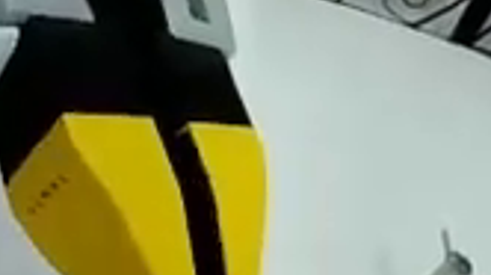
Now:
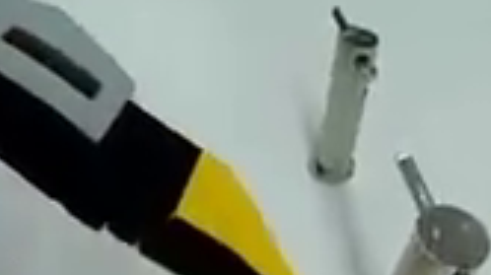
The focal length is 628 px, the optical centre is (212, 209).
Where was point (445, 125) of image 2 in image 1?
out of view
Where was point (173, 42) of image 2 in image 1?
[291, 179]
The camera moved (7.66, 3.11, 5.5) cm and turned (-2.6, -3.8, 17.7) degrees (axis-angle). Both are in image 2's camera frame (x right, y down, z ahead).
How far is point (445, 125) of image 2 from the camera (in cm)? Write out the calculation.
Match in image 1: out of view, so can't triangulate
Depth ≈ 26.0 cm
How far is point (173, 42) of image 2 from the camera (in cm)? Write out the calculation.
Match in image 1: (291, 179)
Lens distortion: small
With the camera's turn undone = (291, 179) rotated by (2.6, 3.8, -17.7) degrees = (316, 121)
Parallax in x = 316 - 173 = 143 px
Pixels from centre = 316 - 212 = 104 px
Depth = (focal length · move right - pixels from centre · move ahead) / parallax = (628 · 7.66 - 104 · 5.5) / 143 = (4810.48 - 572) / 143 = 4238.48 / 143 = 29.6 cm
